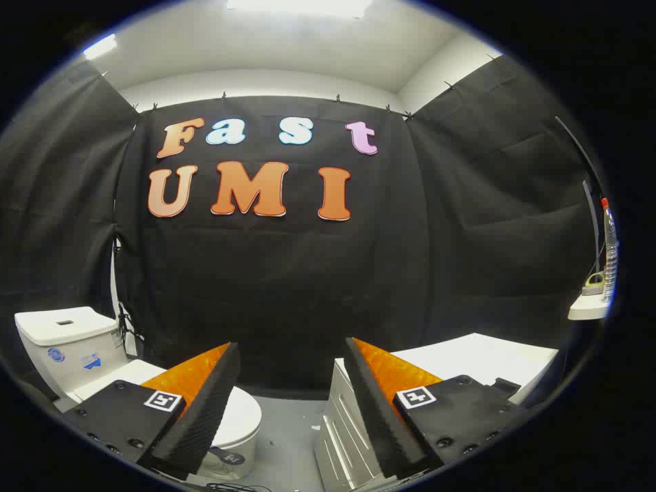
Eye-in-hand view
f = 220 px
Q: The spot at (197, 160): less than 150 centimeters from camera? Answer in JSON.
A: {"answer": true}
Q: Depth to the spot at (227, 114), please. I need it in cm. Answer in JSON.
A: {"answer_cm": 107.0}
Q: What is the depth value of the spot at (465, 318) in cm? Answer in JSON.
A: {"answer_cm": 97.0}
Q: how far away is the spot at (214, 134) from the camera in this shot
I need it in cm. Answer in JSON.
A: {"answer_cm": 105.5}
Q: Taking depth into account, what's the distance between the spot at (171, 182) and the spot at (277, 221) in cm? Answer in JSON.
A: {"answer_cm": 73.2}
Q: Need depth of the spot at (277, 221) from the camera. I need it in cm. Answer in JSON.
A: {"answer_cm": 111.2}
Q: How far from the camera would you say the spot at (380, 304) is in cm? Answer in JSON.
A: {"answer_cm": 116.5}
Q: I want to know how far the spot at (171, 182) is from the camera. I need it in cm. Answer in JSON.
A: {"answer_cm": 102.6}
